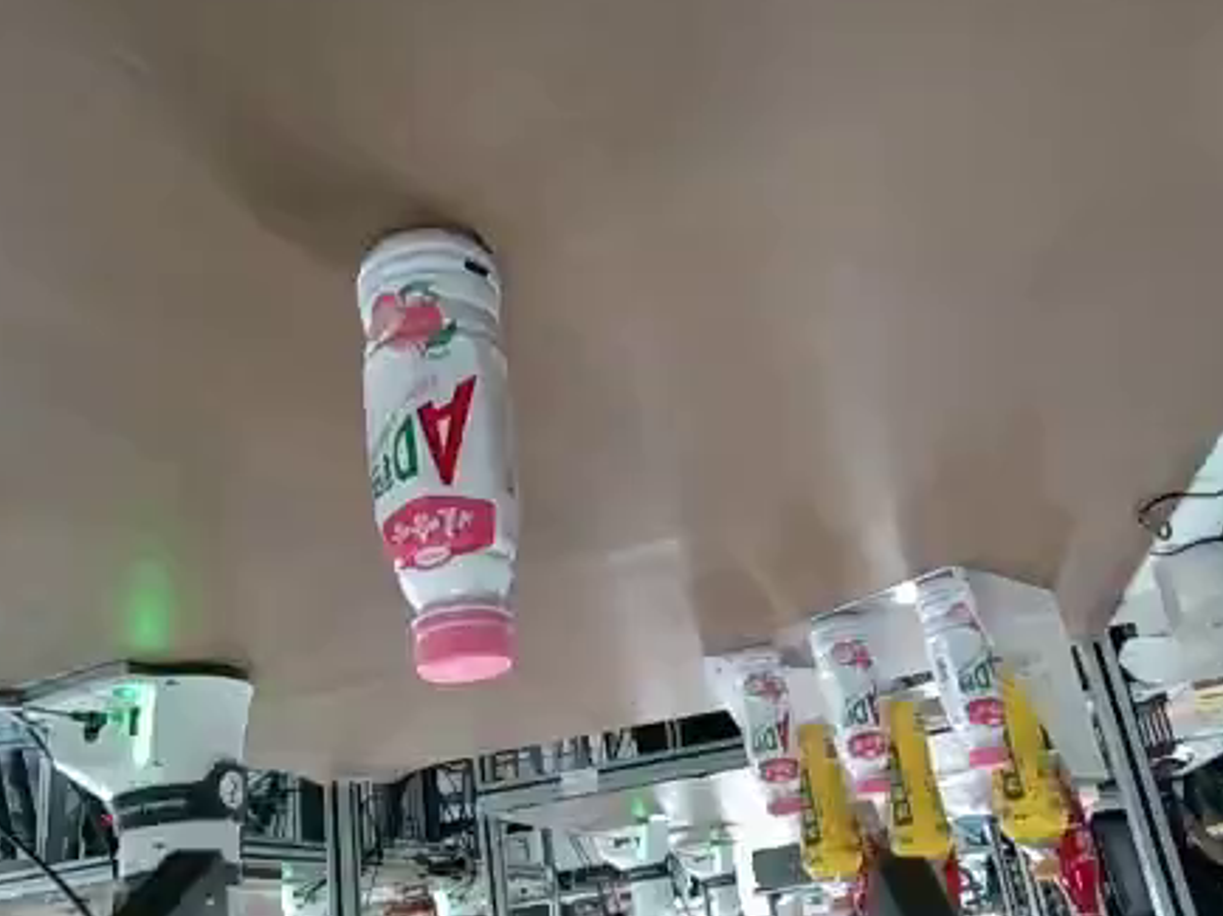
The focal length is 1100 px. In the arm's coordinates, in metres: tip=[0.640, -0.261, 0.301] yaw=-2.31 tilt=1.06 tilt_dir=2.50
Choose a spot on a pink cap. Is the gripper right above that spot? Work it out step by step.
Pink cap: at (460, 638)
Where the gripper would land: above the image
Offset right in the image ≈ -0.040 m
Offset up in the image ≈ -0.262 m
Image right, in the arm's axes = (cos(yaw), sin(yaw)) = (cos(-2.31), sin(-2.31)) = (-0.674, -0.739)
Image up, in the arm's axes = (-sin(yaw), cos(yaw)) = (0.739, -0.674)
Move = offset right × image right + offset up × image up = -0.040 × (-0.674, -0.739) + (-0.262) × (0.739, -0.674) = (-0.167, 0.206) m
Target = tip + move = (0.640, -0.261) + (-0.167, 0.206) = (0.473, -0.055) m
Length of the move = √((-0.167)² + 0.206²) = 0.265 m
Lined up (within 0.02 m)? 0.265 ≥ 0.02, so no
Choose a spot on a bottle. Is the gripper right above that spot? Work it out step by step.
Bottle: at (429, 294)
Where the gripper would land: above the image
Offset right in the image ≈ -0.035 m
Offset up in the image ≈ -0.243 m
Image right, in the arm's axes = (cos(yaw), sin(yaw)) = (cos(-2.31), sin(-2.31)) = (-0.674, -0.739)
Image up, in the arm's axes = (-sin(yaw), cos(yaw)) = (0.739, -0.674)
Move = offset right × image right + offset up × image up = -0.035 × (-0.674, -0.739) + (-0.243) × (0.739, -0.674) = (-0.156, 0.190) m
Target = tip + move = (0.640, -0.261) + (-0.156, 0.190) = (0.484, -0.071) m
Length of the move = √((-0.156)² + 0.190²) = 0.246 m
Lined up (within 0.02 m)? 0.246 ≥ 0.02, so no
